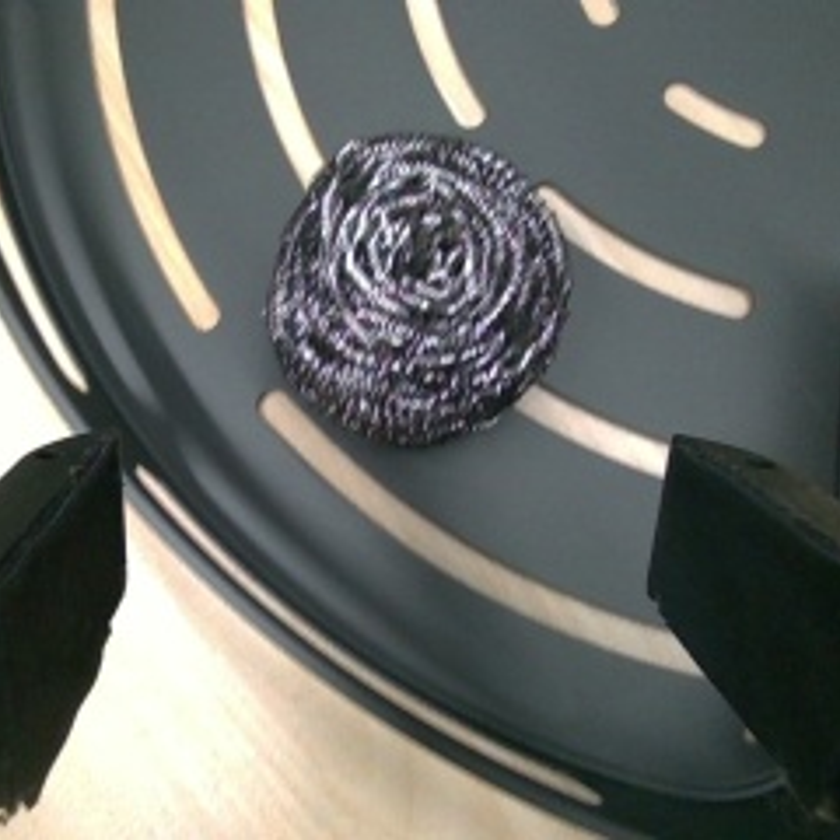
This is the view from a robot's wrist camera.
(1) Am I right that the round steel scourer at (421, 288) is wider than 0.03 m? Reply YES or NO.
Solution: YES.
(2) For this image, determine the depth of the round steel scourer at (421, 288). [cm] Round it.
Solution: About 14 cm.
